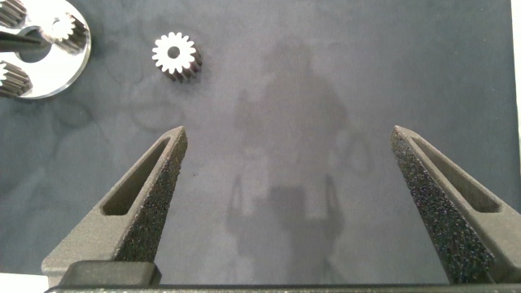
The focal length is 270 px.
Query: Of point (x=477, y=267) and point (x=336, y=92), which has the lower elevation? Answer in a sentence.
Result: The one that's lower is point (x=336, y=92).
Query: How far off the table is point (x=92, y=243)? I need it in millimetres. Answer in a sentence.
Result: Relative to the table, the height of point (x=92, y=243) is 243 millimeters.
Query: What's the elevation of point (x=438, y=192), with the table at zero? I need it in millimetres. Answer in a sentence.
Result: Relative to the table, the height of point (x=438, y=192) is 221 millimeters.
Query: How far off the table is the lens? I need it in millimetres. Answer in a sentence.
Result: The lens's height over the table is 311 millimeters.
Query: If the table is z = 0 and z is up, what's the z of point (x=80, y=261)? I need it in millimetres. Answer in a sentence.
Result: Relative to the table, the height of point (x=80, y=261) is 247 millimeters.
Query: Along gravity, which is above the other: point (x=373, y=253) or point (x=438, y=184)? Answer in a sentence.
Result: Of point (x=373, y=253) and point (x=438, y=184), point (x=438, y=184) is higher.
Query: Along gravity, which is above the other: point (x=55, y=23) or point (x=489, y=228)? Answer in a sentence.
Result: The one that's higher is point (x=489, y=228).
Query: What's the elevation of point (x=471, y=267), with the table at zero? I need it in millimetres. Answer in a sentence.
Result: Measured up from the table, point (x=471, y=267) is at 233 millimeters.
